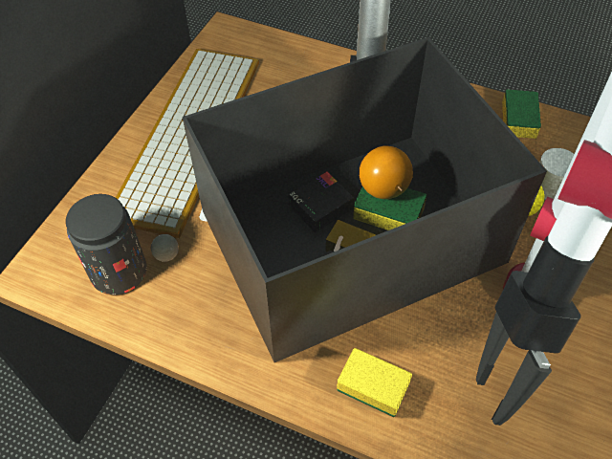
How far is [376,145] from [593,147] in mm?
631

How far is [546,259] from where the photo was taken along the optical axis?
2.090ft

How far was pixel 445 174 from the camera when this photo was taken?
116.1 centimetres

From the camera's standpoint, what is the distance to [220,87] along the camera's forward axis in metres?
1.296

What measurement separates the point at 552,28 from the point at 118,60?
1.913 m

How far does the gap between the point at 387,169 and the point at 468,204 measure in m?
0.193

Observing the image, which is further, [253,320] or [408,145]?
[408,145]

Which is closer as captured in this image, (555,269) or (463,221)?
(555,269)

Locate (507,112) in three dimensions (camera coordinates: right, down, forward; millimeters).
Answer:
(359, -209, 1226)

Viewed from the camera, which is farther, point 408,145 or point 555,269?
point 408,145

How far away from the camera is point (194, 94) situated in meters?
1.283

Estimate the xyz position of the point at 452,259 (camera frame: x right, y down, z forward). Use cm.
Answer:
(20.9, 4.3, 97.9)

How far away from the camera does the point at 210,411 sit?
1.769m

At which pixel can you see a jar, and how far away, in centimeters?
(106, 243), 94.7 centimeters

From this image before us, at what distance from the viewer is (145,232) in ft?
3.670

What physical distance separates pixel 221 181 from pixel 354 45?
5.440 ft

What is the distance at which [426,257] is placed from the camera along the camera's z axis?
937 mm

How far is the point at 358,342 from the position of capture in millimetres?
1000
